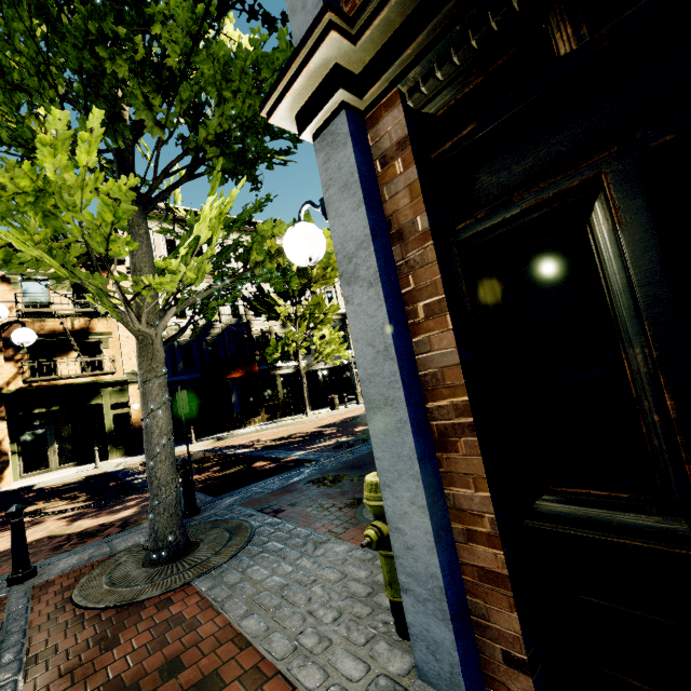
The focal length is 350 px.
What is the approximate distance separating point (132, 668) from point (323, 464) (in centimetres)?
496

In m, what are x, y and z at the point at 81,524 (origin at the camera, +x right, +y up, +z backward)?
(-5.11, -3.46, -6.69)

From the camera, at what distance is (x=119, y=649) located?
2.56 metres

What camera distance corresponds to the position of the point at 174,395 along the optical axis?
1952cm

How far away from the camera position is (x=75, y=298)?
16016mm

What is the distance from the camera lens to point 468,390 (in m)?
1.67

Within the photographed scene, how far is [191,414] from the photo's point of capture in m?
21.4

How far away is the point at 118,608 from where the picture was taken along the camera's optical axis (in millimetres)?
3154

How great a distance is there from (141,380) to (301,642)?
10.7 ft

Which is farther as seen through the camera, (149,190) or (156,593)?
(149,190)

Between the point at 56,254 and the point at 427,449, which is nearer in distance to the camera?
the point at 427,449

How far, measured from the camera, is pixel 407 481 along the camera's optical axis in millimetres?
1766

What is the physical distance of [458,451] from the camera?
1714 millimetres

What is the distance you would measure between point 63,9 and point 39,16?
1162mm

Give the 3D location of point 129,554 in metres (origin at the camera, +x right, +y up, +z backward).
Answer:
(-2.68, -2.59, -4.29)

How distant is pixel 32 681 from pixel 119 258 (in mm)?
19988

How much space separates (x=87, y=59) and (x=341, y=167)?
3.35m

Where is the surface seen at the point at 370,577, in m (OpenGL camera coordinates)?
(0.21, -1.89, -2.82)

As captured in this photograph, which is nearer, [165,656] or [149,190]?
[165,656]

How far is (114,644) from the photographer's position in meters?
2.65

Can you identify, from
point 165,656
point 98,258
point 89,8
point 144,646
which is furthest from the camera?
point 98,258

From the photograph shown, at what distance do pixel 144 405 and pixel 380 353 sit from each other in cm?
352

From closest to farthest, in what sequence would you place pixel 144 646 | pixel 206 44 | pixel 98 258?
pixel 144 646
pixel 206 44
pixel 98 258
